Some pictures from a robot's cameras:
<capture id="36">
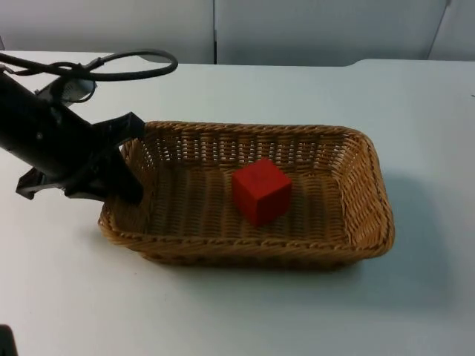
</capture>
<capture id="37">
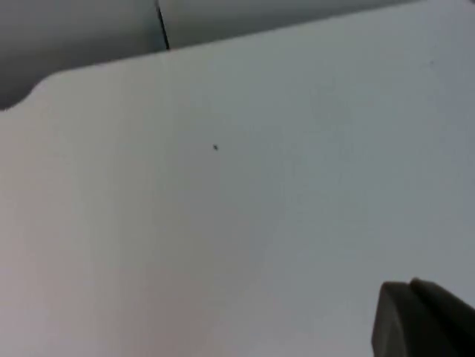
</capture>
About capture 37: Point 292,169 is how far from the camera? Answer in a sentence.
It's roughly 46.9 cm from the lens.

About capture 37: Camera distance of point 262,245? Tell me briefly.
Close to 44.9 cm.

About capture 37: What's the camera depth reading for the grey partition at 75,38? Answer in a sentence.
The grey partition at 75,38 sits about 49.5 cm away.

